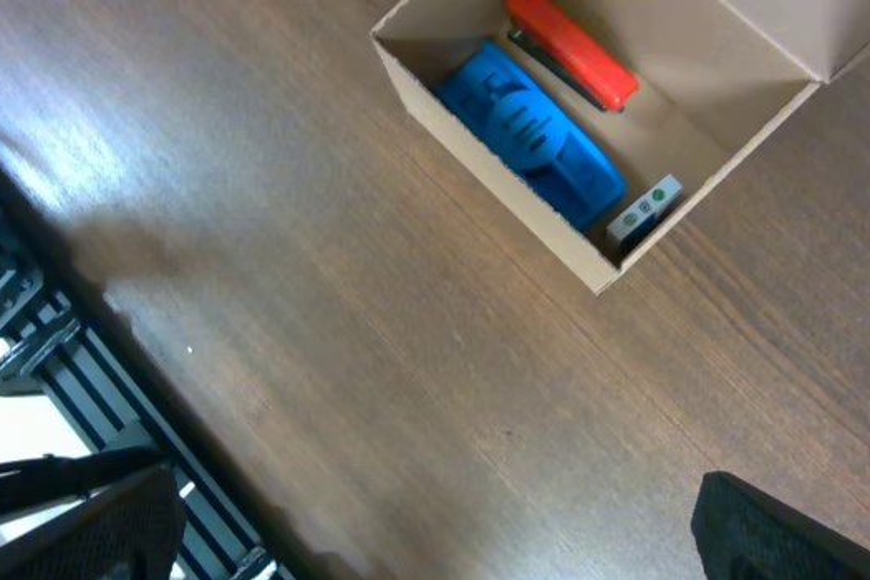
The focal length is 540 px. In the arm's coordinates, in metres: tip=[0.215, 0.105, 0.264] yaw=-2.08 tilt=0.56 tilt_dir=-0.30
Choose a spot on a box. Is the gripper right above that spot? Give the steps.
Box: at (731, 58)
Spot straight below the gripper: (495, 394)
Gap right in the picture ≈ 0.133 m
Gap up in the picture ≈ 0.188 m
Picture right, in the arm's axes = (cos(yaw), sin(yaw)) = (cos(-2.08), sin(-2.08)) = (-0.487, -0.873)
Picture up, in the arm's axes = (-sin(yaw), cos(yaw)) = (0.873, -0.487)
Move = gap right × picture right + gap up × picture up = 0.133 × (-0.487, -0.873) + 0.188 × (0.873, -0.487) = (0.099, -0.208) m
Goal = tip + move = (0.215, 0.105) + (0.099, -0.208) = (0.314, -0.103) m
Length of the move = √(0.099² + (-0.208)²) = 0.230 m
Lined up (within 0.02 m)? 0.230 ≥ 0.02, so no
